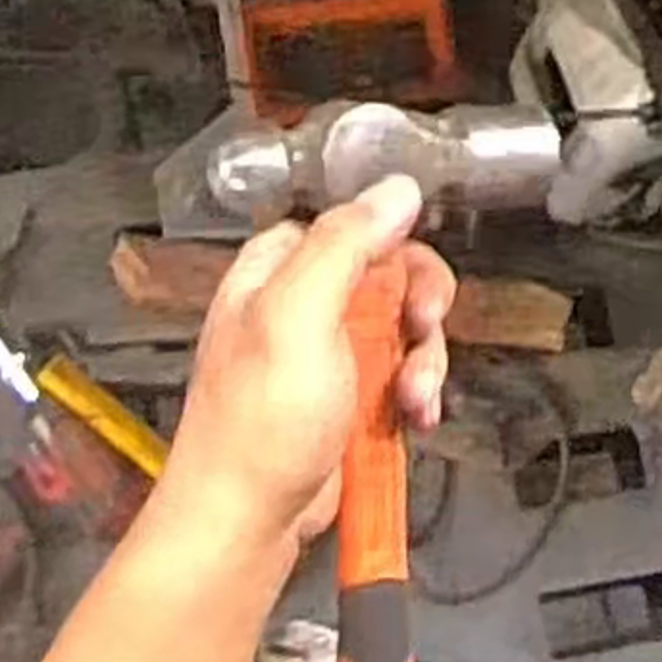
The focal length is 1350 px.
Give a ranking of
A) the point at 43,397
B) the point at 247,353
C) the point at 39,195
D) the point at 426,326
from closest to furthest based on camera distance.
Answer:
the point at 247,353, the point at 426,326, the point at 43,397, the point at 39,195

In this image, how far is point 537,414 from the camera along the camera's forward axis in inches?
43.05

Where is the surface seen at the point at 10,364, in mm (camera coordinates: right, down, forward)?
(-252, 27, 1076)

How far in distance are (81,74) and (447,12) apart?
0.507m

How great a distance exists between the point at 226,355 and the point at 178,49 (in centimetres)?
108.5

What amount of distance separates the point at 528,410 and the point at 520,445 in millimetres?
29

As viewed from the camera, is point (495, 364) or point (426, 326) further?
point (495, 364)

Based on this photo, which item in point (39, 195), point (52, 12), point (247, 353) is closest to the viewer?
point (247, 353)

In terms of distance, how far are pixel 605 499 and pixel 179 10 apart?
0.692 metres

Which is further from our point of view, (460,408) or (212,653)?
(460,408)

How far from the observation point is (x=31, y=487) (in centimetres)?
102.3

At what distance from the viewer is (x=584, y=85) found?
2.334 feet

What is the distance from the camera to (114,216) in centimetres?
116.6

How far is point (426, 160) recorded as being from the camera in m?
0.434

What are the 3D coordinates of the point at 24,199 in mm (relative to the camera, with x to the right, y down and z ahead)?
(-257, -110, 1156)

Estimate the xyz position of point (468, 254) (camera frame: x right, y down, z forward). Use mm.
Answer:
(109, -60, 1074)

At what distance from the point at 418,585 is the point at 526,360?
0.654ft

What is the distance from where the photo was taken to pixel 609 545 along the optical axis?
1.074 metres

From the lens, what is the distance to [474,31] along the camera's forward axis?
3.449ft

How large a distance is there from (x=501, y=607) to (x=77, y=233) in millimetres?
470

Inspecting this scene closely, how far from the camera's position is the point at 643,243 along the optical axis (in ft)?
3.593

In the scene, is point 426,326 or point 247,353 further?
point 426,326

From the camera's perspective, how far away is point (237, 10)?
1082mm
